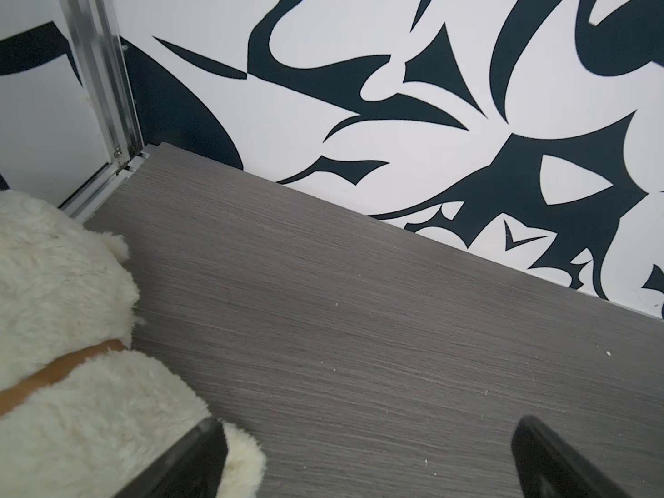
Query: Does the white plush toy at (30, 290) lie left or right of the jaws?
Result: left
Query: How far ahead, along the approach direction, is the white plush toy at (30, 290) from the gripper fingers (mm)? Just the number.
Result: 92
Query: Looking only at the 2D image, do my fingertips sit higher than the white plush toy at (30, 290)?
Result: no
